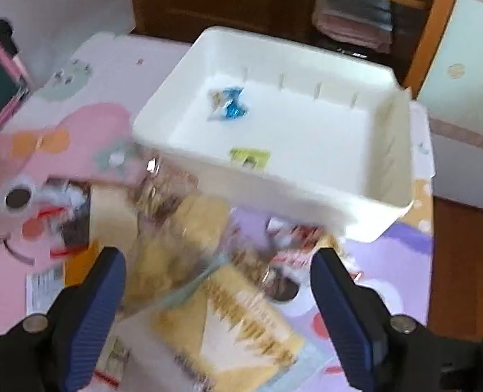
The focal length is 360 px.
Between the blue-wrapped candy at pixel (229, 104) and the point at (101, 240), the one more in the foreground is the point at (101, 240).
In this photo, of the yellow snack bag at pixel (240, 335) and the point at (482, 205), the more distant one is the point at (482, 205).
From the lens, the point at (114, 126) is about 495 mm away.
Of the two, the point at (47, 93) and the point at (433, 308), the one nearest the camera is the point at (47, 93).
